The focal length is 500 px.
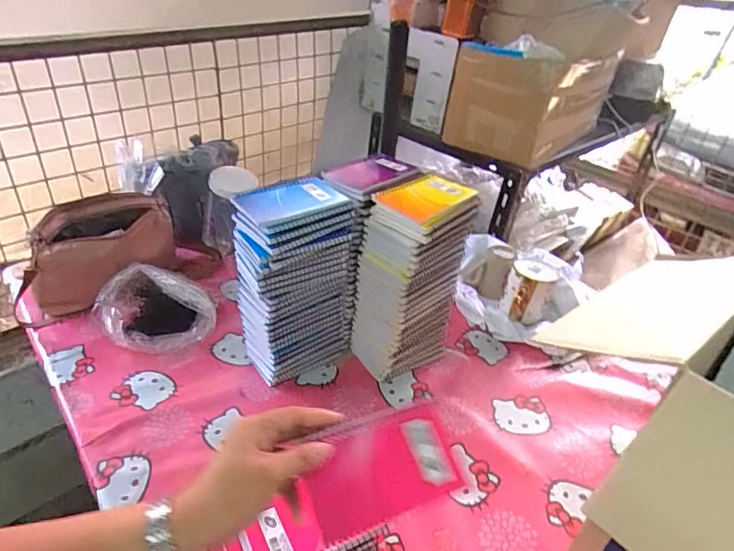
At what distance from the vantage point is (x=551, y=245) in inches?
51.17

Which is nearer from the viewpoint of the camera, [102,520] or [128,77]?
[102,520]

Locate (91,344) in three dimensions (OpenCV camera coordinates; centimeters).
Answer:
(-44.2, 11.1, 76.2)

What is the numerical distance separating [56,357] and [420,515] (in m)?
0.588

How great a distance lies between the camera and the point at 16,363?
96.8 cm

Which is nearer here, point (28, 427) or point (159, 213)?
point (159, 213)

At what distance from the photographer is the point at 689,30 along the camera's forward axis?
1.442 m

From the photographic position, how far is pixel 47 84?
0.818m

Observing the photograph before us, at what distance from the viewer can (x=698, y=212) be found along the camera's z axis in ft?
5.634

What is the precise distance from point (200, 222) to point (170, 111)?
9.24 inches

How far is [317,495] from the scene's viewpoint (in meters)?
0.396

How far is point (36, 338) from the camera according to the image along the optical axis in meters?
0.775

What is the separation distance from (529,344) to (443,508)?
0.346m

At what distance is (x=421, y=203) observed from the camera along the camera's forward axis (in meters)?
0.654

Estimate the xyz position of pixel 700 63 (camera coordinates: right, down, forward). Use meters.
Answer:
(0.945, -0.602, 1.488)

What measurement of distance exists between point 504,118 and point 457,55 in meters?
0.185

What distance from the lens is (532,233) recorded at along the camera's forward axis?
1.236 meters

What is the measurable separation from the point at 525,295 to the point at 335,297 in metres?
0.345

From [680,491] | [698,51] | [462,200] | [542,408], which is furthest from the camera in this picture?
[698,51]

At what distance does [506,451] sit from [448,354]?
187mm

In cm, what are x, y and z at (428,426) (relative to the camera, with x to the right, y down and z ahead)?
(5.3, 13.1, 43.5)

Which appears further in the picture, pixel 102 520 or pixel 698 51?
pixel 698 51

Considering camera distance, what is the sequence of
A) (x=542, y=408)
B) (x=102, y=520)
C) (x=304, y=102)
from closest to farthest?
1. (x=102, y=520)
2. (x=542, y=408)
3. (x=304, y=102)
